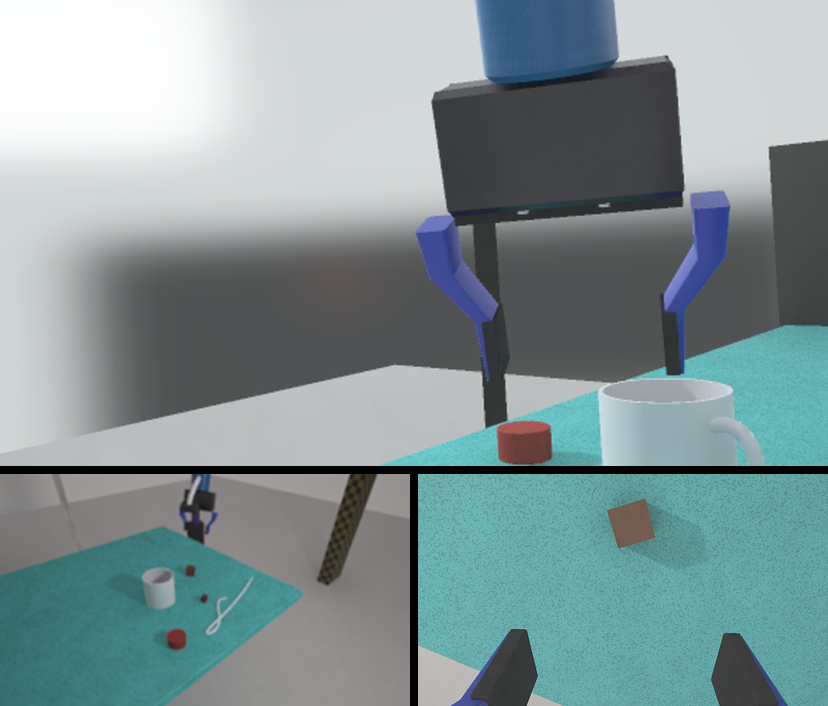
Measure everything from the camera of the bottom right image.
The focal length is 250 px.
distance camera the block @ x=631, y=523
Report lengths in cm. It's 19.6 centimeters away.
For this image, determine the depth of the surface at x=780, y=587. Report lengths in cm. 24.3 centimeters, roughly.
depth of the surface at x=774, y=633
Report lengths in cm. It's about 25.6 centimeters away.
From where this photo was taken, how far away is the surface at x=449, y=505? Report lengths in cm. 22.1 centimeters or so.
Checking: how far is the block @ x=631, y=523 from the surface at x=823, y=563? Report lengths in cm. 18.6 centimeters or so.
